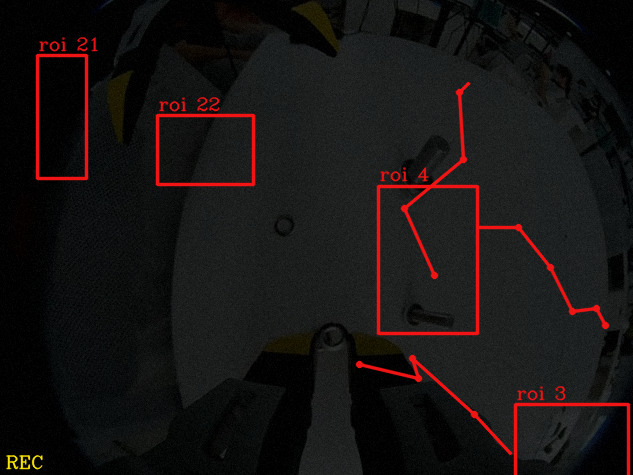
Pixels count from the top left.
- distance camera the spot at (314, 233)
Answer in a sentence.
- The depth is 17.5 cm.
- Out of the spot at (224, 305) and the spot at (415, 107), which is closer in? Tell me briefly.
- Looks like the spot at (224, 305).
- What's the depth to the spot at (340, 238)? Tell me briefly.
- 17.3 cm or so.
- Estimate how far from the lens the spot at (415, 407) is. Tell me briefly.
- 4.8 cm from the camera.
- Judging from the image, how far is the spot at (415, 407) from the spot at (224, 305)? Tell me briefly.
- 16.1 cm
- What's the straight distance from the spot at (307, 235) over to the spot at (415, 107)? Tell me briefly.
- Straight line: 22.3 cm.
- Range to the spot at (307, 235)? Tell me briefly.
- 17.4 cm.
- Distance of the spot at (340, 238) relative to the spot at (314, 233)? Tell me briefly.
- Straight line: 2.3 cm.
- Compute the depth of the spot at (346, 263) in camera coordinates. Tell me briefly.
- Roughly 16.9 cm from the viewpoint.
